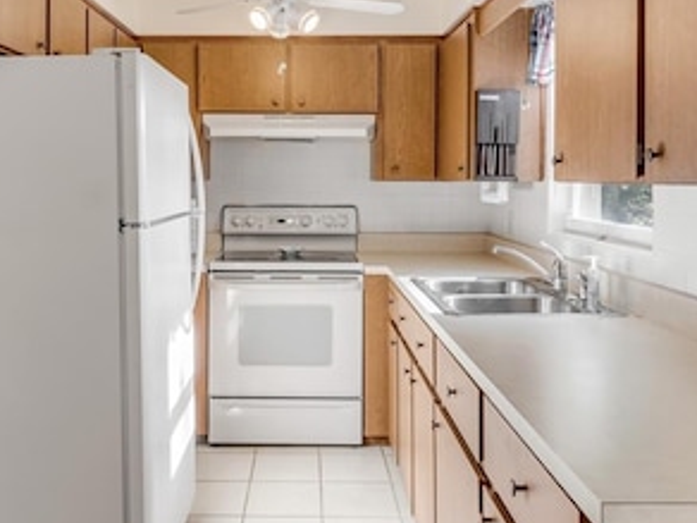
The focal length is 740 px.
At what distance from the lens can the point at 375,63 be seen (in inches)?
152

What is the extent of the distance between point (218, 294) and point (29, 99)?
1.73 metres

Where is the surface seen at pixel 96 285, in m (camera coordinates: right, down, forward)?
(-0.73, 0.06, 2.10)

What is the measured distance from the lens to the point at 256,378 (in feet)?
12.1

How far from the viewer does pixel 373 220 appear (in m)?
4.27

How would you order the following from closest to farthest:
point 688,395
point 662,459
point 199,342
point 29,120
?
1. point 662,459
2. point 688,395
3. point 29,120
4. point 199,342

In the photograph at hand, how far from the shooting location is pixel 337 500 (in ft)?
10.4

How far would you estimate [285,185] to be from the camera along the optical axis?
4.19 m

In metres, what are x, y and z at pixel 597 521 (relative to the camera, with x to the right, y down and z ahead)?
(0.33, 0.34, 1.06)

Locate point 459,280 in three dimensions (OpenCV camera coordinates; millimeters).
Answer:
(470, 71, 3231)

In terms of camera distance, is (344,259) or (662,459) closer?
(662,459)

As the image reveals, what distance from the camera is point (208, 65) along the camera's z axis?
3.80m

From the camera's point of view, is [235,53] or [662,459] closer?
[662,459]

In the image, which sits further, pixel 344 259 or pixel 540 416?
pixel 344 259

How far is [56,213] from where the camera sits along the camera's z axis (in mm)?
2066

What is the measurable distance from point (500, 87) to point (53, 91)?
2056 mm

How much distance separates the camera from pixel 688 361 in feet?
5.88

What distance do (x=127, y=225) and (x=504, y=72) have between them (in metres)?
1.97

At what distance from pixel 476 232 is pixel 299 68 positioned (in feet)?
4.54

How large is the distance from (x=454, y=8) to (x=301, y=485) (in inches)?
92.3

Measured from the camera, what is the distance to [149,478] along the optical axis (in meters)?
2.21

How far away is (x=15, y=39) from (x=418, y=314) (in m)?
1.63

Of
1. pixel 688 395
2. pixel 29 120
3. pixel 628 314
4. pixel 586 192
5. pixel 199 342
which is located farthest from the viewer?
pixel 199 342
